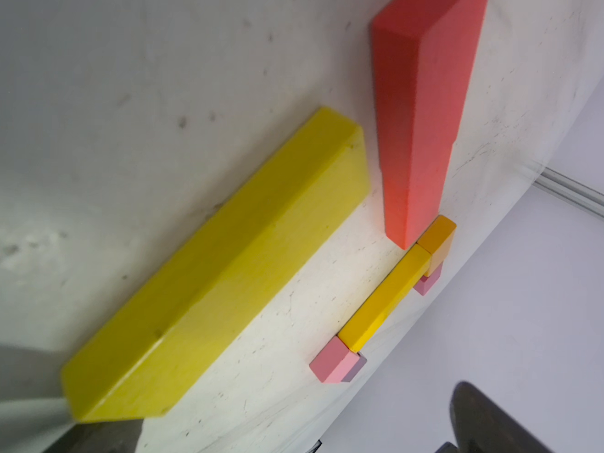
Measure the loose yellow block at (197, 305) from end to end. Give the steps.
Actual size ≈ 8.8 cm
Edges: (82, 423), (362, 139)
Apparent size = √((362 - 82)² + (423 - 139)²) = 399 px
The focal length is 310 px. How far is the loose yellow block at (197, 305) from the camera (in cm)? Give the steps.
Depth = focal length · actual size / apparent size = 310 · 8.8 / 399 = 6.8 cm
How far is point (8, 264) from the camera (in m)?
0.053
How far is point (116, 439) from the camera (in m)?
0.081
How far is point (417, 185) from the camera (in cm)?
12.5
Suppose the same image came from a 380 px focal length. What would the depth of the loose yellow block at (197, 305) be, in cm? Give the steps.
Depth = focal length · actual size / apparent size = 380 · 8.8 / 399 = 8.4 cm
